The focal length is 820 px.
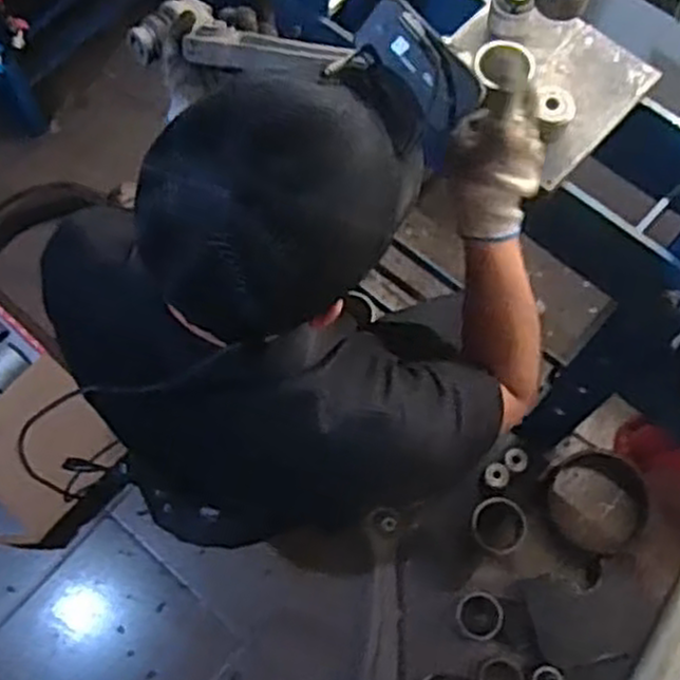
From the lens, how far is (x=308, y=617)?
1291mm

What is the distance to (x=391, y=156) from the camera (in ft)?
1.895

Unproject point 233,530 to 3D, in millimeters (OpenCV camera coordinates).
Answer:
(-136, 244, 1041)

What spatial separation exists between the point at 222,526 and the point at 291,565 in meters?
0.318

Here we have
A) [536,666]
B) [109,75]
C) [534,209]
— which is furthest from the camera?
[109,75]

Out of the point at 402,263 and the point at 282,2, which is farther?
the point at 402,263

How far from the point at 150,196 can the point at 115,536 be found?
92.0 cm

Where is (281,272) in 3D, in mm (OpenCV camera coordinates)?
(-40, -46, 560)

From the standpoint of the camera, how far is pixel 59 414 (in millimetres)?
1052

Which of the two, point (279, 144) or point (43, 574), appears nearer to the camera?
point (279, 144)

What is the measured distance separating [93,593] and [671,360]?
3.085ft

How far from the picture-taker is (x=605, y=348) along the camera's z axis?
1.061 m

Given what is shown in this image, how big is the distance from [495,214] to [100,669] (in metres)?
0.970

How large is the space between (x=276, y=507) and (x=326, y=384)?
13.71 inches

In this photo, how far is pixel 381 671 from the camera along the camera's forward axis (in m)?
1.234

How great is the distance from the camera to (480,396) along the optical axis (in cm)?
80.3

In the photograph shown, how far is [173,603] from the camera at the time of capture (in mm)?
1310

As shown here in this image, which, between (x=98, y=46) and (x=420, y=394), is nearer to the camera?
(x=420, y=394)

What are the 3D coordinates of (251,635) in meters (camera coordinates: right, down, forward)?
(-0.141, 0.472, 1.298)

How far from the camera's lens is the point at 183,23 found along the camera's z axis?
34.84 inches

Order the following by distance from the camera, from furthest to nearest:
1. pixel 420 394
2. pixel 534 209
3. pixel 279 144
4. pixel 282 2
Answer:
1. pixel 534 209
2. pixel 282 2
3. pixel 420 394
4. pixel 279 144

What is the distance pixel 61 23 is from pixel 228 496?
99.4 centimetres

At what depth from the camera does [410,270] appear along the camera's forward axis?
1464mm
